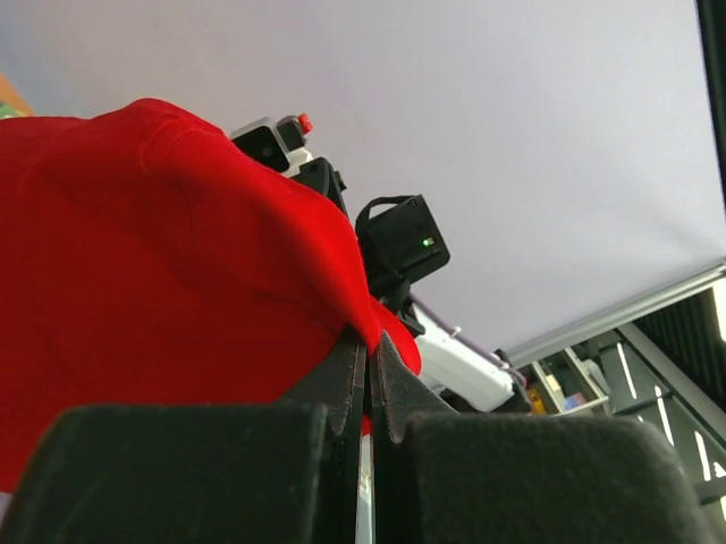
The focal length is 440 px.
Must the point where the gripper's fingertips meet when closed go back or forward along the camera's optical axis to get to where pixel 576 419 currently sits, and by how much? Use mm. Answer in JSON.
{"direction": "back", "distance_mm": 115}

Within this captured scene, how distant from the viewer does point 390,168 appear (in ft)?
2.479

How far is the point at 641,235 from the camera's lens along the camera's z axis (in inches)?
33.34

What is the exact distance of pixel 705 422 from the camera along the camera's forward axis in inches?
128.32

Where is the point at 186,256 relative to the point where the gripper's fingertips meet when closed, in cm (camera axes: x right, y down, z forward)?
(-6.2, -2.5, 0.3)

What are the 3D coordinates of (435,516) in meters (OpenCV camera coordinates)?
(0.004, 0.016, 0.030)

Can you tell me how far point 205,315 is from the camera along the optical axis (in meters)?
0.152

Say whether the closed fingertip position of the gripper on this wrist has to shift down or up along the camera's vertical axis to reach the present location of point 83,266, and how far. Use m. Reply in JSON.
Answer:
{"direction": "up", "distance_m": 0.022}

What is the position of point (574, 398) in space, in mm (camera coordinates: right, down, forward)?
(1805, 1082, 3882)

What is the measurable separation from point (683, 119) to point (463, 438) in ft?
3.079

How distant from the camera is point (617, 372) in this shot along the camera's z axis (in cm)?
394.9

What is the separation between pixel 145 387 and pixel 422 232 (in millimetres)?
288

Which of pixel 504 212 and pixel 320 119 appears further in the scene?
pixel 504 212

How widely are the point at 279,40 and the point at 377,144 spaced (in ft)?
0.703

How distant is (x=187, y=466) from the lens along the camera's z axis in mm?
31

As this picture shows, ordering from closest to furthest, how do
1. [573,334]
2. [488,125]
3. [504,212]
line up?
[488,125] < [504,212] < [573,334]

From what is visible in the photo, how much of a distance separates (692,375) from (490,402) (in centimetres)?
376.1

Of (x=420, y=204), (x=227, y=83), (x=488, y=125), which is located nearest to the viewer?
(x=420, y=204)

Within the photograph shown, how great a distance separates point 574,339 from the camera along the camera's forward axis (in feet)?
3.015

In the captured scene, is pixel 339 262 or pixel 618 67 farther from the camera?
pixel 618 67

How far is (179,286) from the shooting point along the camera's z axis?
154 millimetres

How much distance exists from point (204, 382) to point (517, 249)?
0.774m

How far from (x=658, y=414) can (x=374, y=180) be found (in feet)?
13.317

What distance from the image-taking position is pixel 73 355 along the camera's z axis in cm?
15.7

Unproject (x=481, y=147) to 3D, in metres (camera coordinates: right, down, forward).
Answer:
(0.189, -0.218, 0.751)

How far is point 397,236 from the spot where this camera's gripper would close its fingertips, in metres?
0.260

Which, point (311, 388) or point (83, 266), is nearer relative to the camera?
point (311, 388)
